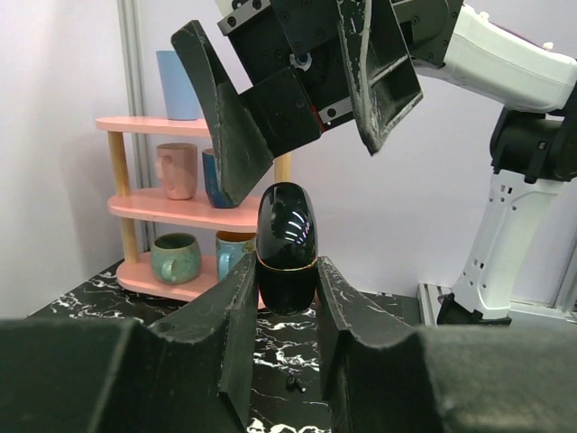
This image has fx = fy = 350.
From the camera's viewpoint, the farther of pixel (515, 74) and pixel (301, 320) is pixel (301, 320).
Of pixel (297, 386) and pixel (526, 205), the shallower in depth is pixel (526, 205).
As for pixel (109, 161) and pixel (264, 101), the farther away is pixel (109, 161).
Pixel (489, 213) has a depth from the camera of eighteen inches.
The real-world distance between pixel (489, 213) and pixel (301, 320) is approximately sixteen inches.
